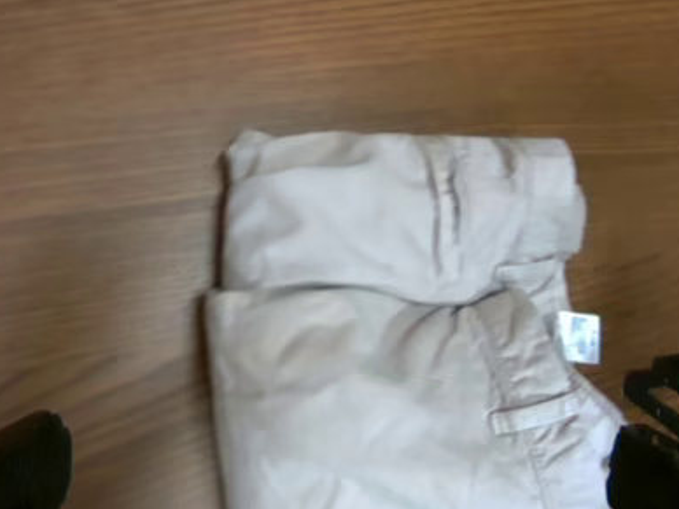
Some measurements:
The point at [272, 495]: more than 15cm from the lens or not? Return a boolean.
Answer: True
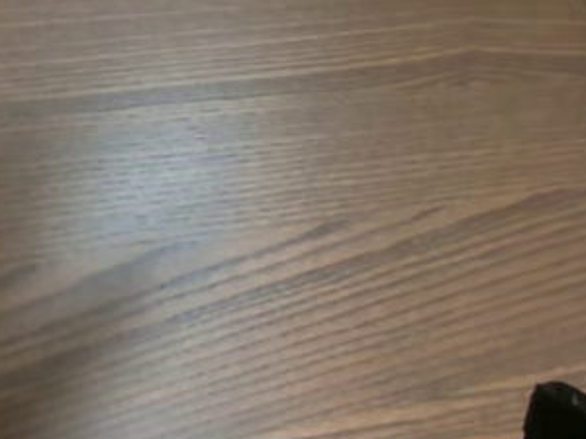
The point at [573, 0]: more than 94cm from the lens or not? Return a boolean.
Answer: False
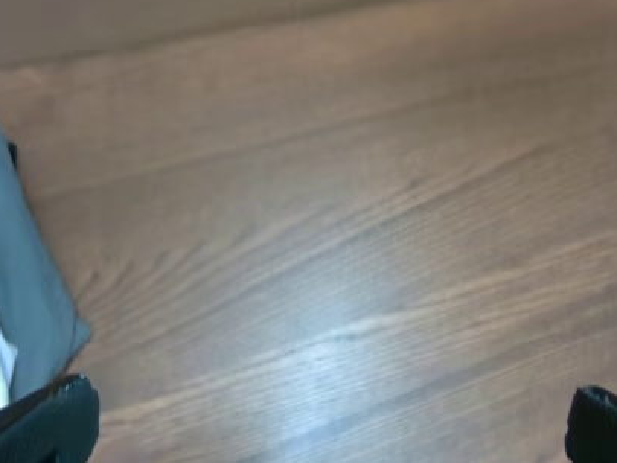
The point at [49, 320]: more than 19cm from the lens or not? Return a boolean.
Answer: True
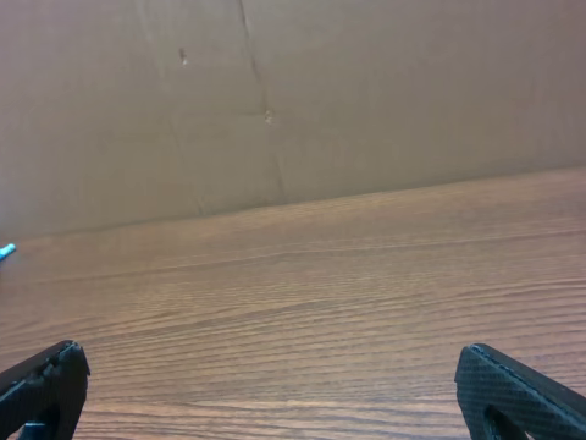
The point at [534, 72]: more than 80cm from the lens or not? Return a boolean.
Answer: False
